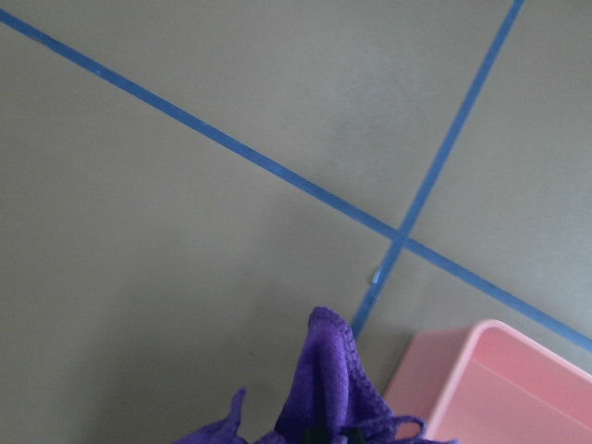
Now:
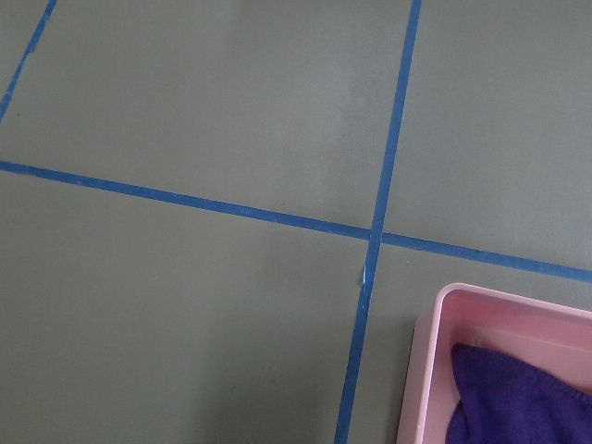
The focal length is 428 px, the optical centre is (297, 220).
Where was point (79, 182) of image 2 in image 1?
[97, 71]
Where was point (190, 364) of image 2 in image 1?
[169, 311]
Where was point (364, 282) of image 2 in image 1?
[375, 282]
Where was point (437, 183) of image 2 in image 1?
[476, 205]
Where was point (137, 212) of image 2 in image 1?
[156, 128]
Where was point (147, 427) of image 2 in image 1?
[104, 364]
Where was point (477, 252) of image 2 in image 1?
[492, 286]
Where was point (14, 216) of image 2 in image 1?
[10, 84]
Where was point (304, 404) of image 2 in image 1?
[278, 386]
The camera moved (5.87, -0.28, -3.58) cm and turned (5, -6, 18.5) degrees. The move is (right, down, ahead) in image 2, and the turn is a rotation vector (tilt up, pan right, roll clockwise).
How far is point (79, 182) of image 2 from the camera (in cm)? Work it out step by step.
Match in image 1: (97, 71)
Lens distortion: small
Corrected for the turn = (97, 71) rotated by (-5, 6, -18.5) degrees = (124, 176)
Disparity in x = 124 − 79 = 45 px
Pixels from centre = 124 − 297 = -173 px
Depth = (focal length × move right − pixels from centre × move ahead) / disparity = (428 × 5.87 − (-173) × (-3.58)) / 45 = (2512.36 − 619.34) / 45 = 1893.02 / 45 = 42.1 cm
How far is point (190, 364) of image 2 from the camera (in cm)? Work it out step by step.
Match in image 1: (169, 311)
Lens distortion: small
Corrected for the turn = (169, 311) rotated by (-5, 6, -18.5) degrees = (254, 377)
Disparity in x = 254 − 190 = 64 px
Pixels from centre = 254 − 297 = -43 px
Depth = (focal length × move right − pixels from centre × move ahead) / disparity = (428 × 5.87 − (-43) × (-3.58)) / 64 = (2512.36 − 153.94) / 64 = 2358.42 / 64 = 36.9 cm
